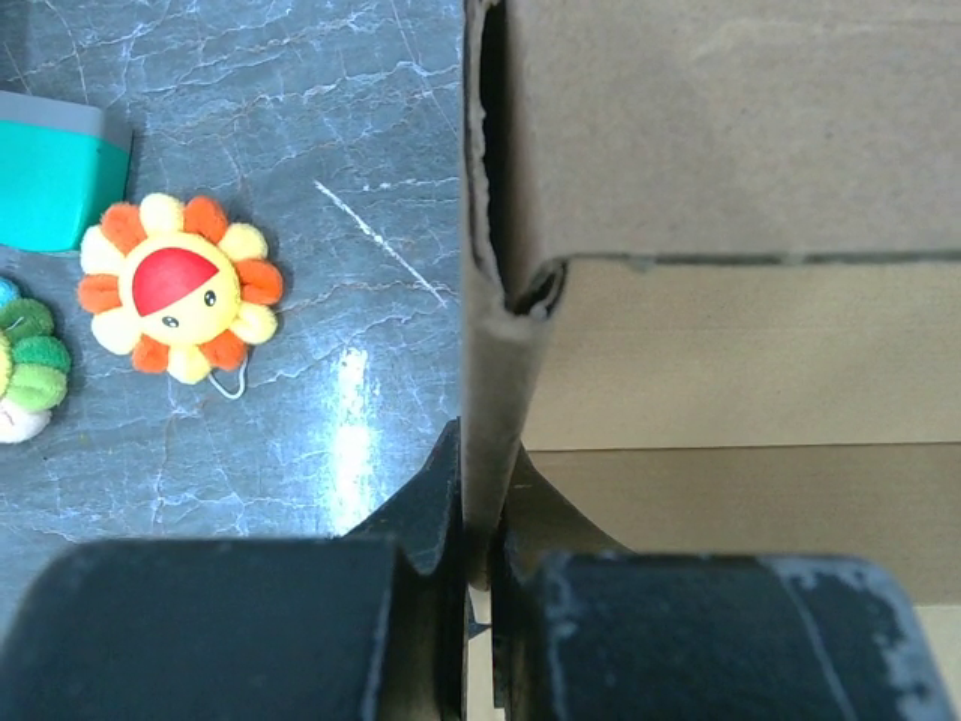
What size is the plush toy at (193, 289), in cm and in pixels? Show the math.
Real size ≈ 6.6 cm
Edge pixels: (82, 282), (279, 296)
Apparent size = √((279 - 82)² + (296 - 282)²) = 197 px
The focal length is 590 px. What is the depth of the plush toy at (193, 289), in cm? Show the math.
Distance from the camera = focal length × real size / apparent size = 590 × 6.6 / 197 = 19.8 cm
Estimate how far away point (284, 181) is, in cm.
22.0
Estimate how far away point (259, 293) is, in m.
0.211
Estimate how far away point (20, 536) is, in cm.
22.3
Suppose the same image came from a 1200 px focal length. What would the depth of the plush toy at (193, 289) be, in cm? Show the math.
Distance from the camera = focal length × real size / apparent size = 1200 × 6.6 / 197 = 40.2 cm
